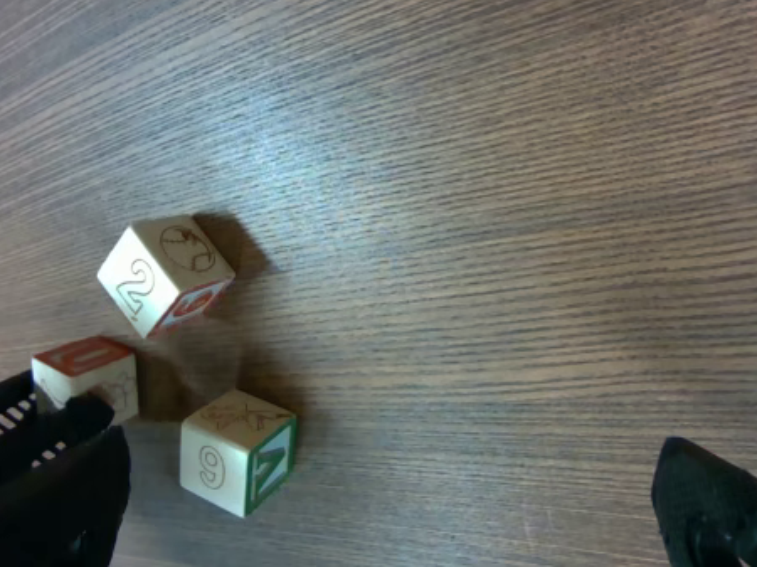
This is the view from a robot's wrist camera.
Need to move the gripper away from the scratched cube seen at (238, 434) — which way sideways should it go? Answer: right
In this photo, is the circle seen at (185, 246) on the right or the left side of the gripper? Answer: left
Assuming the circle stays put, should the scratched cube seen at (238, 434) be carried down or up in the picture to reach it? Answer: up
Does a 9 cm forward stroke of the gripper leave the fingertips short of the circle? Return a boolean. Answer: true
